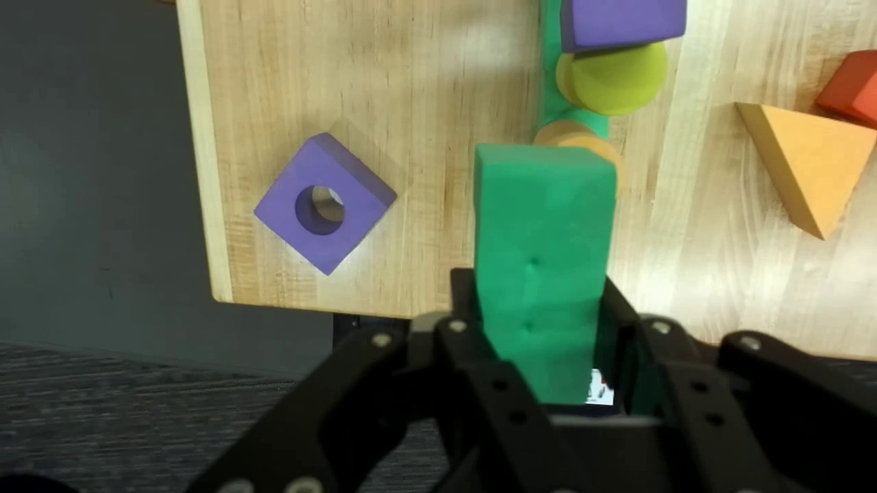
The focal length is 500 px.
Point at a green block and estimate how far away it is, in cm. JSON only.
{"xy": [543, 185], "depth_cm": 14.1}
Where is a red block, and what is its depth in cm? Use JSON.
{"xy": [847, 98], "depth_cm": 30.9}
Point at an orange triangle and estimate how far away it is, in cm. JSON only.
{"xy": [814, 148], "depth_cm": 31.3}
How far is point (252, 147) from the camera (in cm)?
40.4
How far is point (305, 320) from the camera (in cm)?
161.0
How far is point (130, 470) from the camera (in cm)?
194.4
